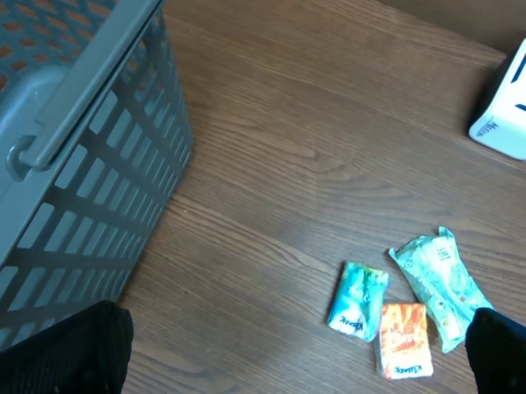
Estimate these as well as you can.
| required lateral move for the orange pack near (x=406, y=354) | right |
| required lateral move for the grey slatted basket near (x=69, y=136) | left |
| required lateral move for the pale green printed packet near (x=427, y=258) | right |
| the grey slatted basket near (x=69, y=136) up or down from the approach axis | up |
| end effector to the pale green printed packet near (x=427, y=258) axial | 26.3 centimetres |
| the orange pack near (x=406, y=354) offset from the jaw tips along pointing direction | 19.3 centimetres |
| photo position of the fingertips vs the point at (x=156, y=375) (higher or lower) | higher |
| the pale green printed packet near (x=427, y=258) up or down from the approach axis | down |
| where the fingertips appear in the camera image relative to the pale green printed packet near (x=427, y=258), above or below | below |
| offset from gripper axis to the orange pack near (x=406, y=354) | right 11.6 centimetres, down 24.0 centimetres |
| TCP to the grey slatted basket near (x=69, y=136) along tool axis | 8.7 centimetres |
